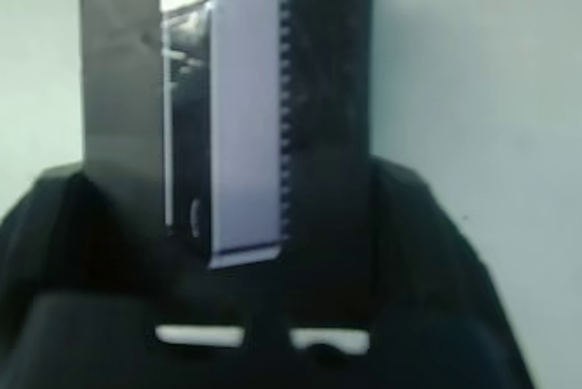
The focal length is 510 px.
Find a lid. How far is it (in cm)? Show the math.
Pixel: (229, 0)
Edges: (82, 48), (370, 48)
Span in pixels = 370 − 82 = 288 px
Actual span ≈ 5.1 cm
Depth = focal length × actual span ÷ span in pixels = 510 × 5.1 ÷ 288 = 9.0 cm
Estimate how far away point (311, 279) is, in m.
0.093
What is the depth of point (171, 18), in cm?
9.1
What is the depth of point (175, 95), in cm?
9.2
